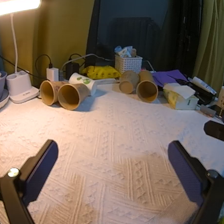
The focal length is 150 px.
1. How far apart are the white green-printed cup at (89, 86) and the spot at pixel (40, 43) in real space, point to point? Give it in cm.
Best guess: 24.7 cm.
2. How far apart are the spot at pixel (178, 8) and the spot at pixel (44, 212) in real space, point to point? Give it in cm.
Best guess: 142.4 cm.
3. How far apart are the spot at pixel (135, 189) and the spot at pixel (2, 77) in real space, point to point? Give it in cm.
Best guess: 46.1 cm.
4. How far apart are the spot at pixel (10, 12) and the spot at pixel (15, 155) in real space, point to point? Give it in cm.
Best guess: 32.7 cm.
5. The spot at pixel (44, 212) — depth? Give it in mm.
Estimated at 154 mm.
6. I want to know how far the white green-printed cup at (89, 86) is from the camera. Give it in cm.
It's 47.8 cm away.
